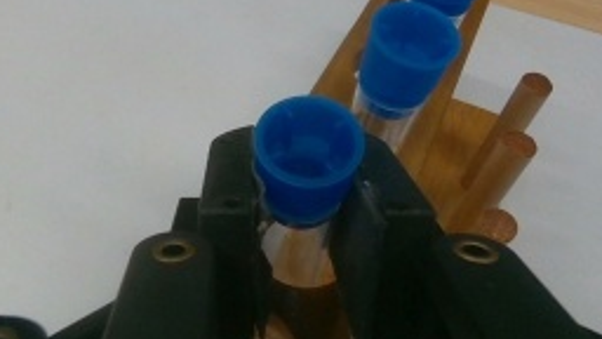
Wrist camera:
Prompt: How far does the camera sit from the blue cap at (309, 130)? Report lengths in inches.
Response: 3.5

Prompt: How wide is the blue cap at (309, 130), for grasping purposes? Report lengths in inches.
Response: 0.7

